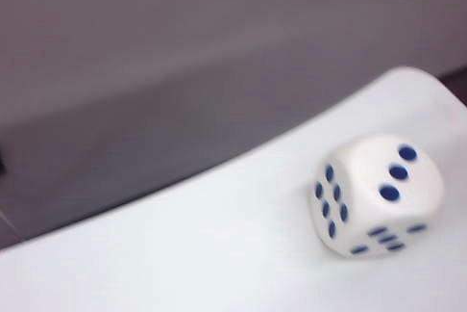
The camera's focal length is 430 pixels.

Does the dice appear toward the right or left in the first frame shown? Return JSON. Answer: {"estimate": "right"}
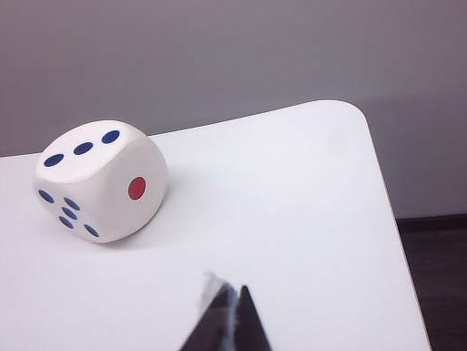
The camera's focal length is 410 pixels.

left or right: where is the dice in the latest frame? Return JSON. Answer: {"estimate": "left"}
